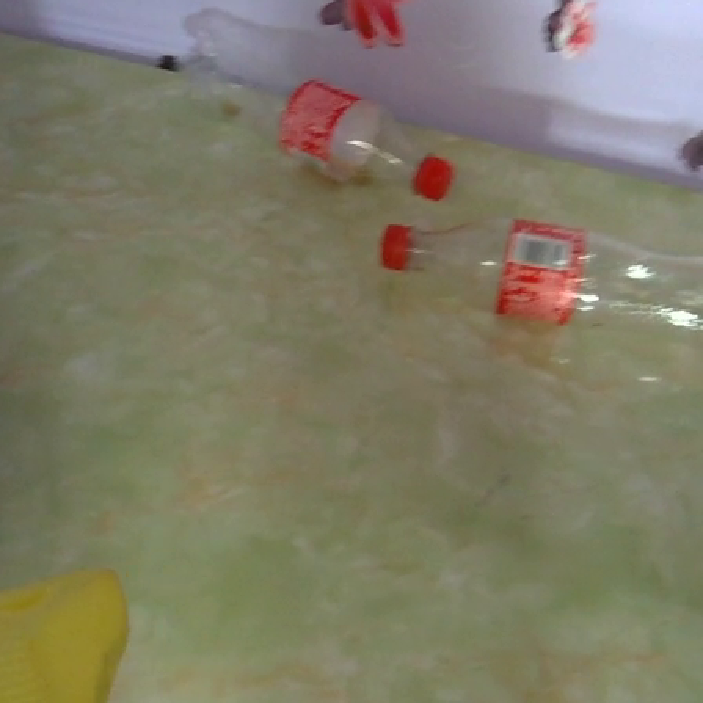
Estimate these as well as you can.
1. Which ways, and how much each, should the gripper shift so its fingertips land on the red cap @ [435, 174], in millimeters?
19 mm to the right / 5 mm up / 374 mm forward
2. What's the spacing between the jaw tips and the bottle @ [512, 265], in millimeters?
approx. 295 mm
